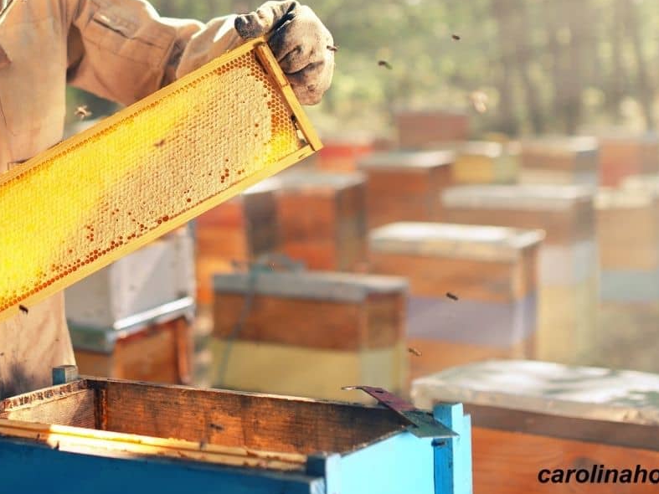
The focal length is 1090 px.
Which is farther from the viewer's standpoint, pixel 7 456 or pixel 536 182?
pixel 536 182

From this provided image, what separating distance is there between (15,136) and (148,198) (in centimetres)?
44

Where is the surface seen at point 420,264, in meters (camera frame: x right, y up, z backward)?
(0.50, -0.09, -5.95)

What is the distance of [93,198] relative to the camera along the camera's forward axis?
2253 millimetres

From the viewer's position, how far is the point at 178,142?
2.29 metres

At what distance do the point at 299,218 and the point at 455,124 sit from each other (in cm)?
680

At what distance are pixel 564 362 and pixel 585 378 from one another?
3392 mm

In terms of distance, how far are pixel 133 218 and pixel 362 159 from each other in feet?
21.8

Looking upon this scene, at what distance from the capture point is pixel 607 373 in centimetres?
336

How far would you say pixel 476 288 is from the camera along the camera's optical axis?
18.8 ft

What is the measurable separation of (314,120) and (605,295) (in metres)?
20.3

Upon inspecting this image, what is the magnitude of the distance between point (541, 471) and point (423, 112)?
38.9 feet

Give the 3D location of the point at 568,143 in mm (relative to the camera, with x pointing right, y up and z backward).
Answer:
(2405, 1040, -10883)

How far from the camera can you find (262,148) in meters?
2.30

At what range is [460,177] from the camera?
1029cm

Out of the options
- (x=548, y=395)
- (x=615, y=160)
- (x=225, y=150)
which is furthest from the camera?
(x=615, y=160)

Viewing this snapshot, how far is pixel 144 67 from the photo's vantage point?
8.61ft

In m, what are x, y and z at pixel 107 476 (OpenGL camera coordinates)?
(-0.36, -0.37, -1.80)

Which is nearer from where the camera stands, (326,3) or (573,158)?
(573,158)

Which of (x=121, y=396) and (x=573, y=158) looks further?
(x=573, y=158)

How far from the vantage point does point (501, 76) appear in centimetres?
1988

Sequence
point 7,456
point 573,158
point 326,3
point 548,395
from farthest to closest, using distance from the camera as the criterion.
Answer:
point 326,3, point 573,158, point 548,395, point 7,456

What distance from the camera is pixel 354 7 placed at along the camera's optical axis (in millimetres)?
20087
